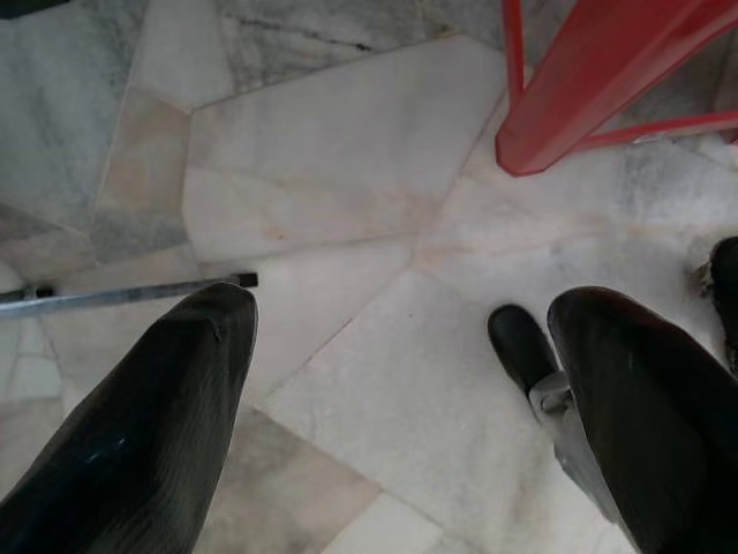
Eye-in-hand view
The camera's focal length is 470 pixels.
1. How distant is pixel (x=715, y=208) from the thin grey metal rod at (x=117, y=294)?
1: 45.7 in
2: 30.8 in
2: 30.8 in
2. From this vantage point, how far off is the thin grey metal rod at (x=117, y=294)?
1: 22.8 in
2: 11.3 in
1: 22.8 in
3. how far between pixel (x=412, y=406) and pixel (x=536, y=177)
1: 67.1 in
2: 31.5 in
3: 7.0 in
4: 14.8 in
4: 14.8 in
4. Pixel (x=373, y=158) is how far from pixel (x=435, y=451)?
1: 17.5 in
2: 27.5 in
1: 17.5 in
